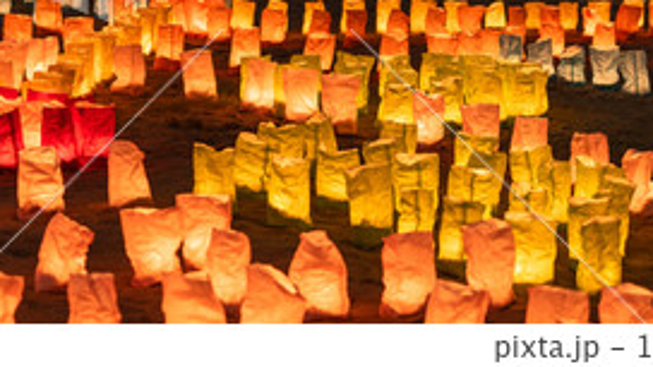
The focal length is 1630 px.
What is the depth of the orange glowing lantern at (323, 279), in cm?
616.4
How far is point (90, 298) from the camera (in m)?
5.77
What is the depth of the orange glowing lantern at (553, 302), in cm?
559.8
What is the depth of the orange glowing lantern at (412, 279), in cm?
623.8
